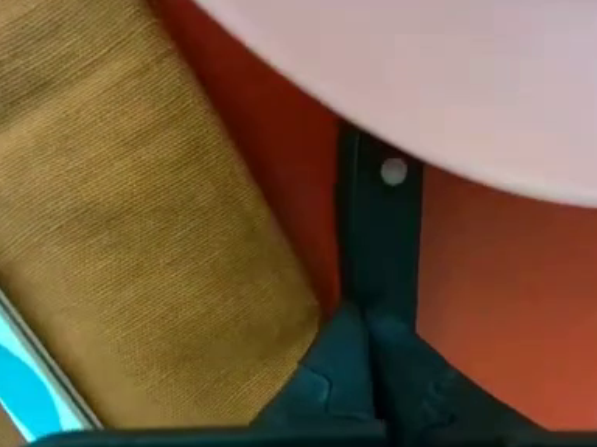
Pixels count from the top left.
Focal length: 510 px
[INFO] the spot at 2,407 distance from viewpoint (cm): 10.6
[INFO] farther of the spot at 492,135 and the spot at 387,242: spot at 387,242
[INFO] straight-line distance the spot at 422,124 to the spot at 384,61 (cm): 1.2
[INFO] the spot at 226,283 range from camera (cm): 10.7
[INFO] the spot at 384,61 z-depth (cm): 8.5
